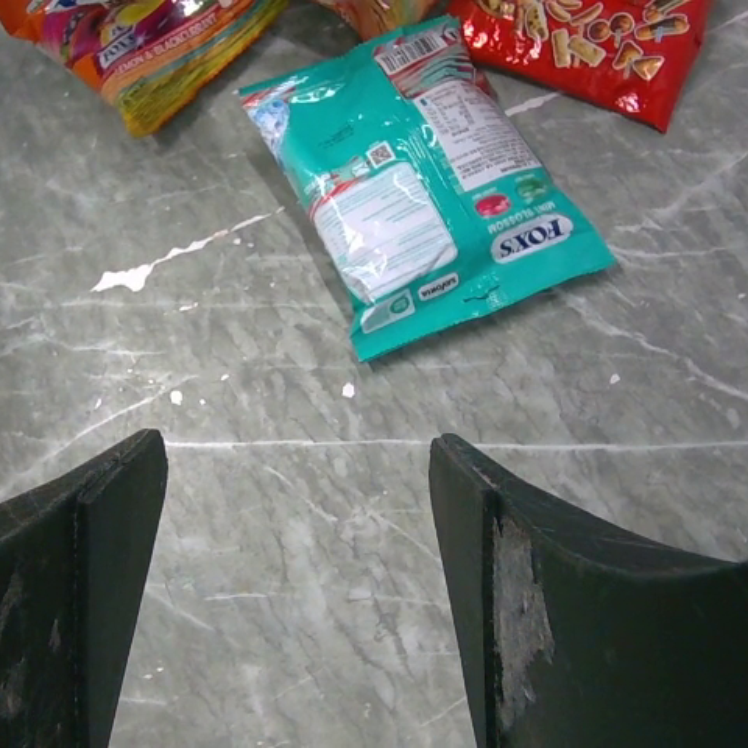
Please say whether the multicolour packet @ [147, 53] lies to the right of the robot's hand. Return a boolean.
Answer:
false
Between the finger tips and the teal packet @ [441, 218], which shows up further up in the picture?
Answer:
the teal packet @ [441, 218]
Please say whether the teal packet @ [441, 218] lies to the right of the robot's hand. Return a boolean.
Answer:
true
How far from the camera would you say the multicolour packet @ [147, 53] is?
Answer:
about 36.0cm
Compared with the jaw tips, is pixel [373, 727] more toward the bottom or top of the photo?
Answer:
bottom
